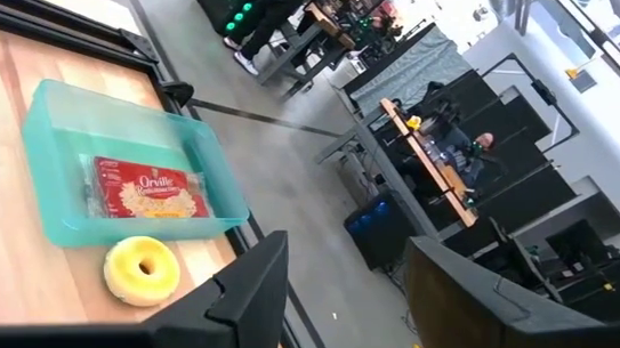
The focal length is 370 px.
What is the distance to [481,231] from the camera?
3512 millimetres

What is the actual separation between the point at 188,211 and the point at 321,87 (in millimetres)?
4756

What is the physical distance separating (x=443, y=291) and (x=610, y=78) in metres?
4.785

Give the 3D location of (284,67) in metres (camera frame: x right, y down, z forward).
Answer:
(-0.245, -1.036, 3.657)

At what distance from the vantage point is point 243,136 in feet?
8.987

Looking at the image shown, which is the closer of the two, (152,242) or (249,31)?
(152,242)

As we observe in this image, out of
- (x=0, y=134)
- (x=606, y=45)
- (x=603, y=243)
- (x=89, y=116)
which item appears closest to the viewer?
(x=0, y=134)

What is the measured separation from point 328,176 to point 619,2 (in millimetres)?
3288

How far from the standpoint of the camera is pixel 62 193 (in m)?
0.364

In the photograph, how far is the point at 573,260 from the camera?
123.29 inches

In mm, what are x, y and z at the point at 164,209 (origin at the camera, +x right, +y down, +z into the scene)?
(-199, 49, 508)

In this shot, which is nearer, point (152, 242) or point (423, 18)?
point (152, 242)

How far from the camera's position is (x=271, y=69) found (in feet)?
11.701

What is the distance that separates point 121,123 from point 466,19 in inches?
164.37

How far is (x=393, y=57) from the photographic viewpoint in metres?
4.207

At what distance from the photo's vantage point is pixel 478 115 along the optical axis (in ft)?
13.088

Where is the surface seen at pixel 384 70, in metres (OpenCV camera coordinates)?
(0.849, -1.185, 4.256)

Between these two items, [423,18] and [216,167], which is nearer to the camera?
[216,167]

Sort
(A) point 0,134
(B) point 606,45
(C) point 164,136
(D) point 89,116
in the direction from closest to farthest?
1. (A) point 0,134
2. (D) point 89,116
3. (C) point 164,136
4. (B) point 606,45

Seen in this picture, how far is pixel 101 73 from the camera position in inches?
23.45

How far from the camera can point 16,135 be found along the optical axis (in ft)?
1.389

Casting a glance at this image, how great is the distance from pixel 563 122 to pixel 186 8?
383.6 centimetres

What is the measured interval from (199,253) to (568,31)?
4547 mm
